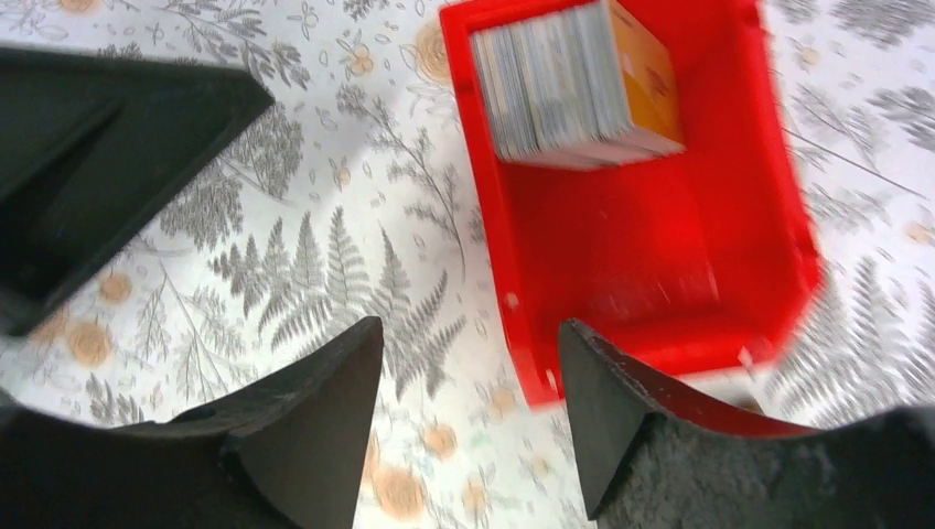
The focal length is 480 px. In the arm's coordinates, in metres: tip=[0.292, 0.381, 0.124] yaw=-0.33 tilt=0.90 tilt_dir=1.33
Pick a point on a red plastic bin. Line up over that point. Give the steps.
Red plastic bin: at (657, 248)
Spot straight below the gripper: (496, 307)
Offset right in the image ≈ 0.086 m
Offset up in the image ≈ 0.032 m
Image right, in the arm's axes = (cos(yaw), sin(yaw)) = (cos(-0.33), sin(-0.33)) = (0.946, -0.324)
Image up, in the arm's axes = (-sin(yaw), cos(yaw)) = (0.324, 0.946)
Move = offset right · image right + offset up · image up = 0.086 · (0.946, -0.324) + 0.032 · (0.324, 0.946) = (0.092, 0.002) m
Goal = tip + move = (0.292, 0.381) + (0.092, 0.002) = (0.384, 0.383) m
Length of the move = √(0.092² + 0.002²) = 0.092 m
Lined up before moving (within 0.02 m)? 0.092 ≥ 0.02, so no
